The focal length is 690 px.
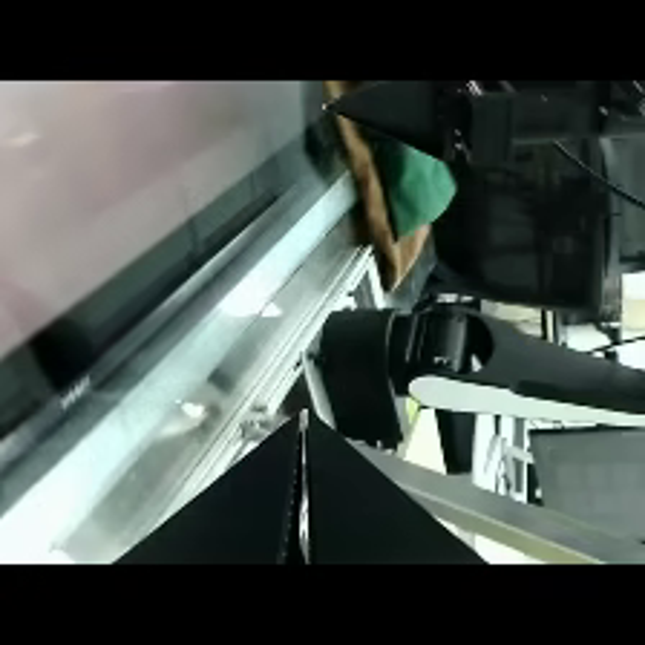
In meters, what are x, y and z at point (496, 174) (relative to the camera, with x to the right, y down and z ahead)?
(0.457, -0.371, 1.610)

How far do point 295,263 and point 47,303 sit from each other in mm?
328

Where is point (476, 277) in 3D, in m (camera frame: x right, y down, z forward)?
(0.438, -0.138, 1.722)

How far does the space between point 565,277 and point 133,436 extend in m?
1.354

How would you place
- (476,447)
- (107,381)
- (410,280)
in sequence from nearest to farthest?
(107,381) → (410,280) → (476,447)

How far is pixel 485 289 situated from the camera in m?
1.723

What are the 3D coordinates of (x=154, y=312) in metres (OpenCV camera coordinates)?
(-0.105, -0.015, 0.496)

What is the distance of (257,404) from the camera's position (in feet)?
1.917

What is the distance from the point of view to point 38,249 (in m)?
0.401

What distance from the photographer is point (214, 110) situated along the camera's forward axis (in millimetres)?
575

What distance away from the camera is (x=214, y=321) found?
21.97 inches

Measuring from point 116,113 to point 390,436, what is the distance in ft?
1.343

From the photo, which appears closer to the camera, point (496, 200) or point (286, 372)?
point (286, 372)

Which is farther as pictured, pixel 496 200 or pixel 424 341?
pixel 496 200

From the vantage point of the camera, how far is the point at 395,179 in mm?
867

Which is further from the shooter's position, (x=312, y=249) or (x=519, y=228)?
(x=519, y=228)

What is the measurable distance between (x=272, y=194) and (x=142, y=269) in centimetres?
21.6

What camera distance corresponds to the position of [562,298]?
1613 millimetres

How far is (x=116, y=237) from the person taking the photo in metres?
0.461

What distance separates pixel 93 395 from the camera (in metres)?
0.436

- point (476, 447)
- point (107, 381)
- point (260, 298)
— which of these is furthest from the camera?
point (476, 447)

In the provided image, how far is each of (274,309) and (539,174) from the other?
3.641 feet

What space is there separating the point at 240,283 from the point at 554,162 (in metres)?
1.161
